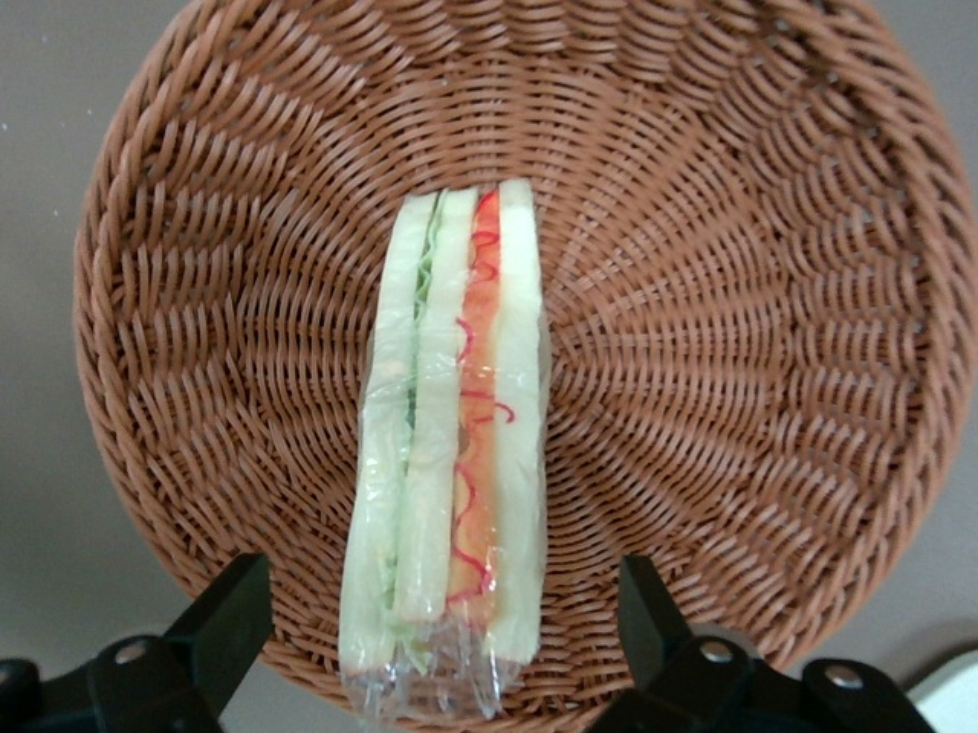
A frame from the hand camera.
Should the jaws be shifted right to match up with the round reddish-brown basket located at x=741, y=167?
yep
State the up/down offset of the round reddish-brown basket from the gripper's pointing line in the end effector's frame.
117mm up
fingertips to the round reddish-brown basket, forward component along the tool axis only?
69mm
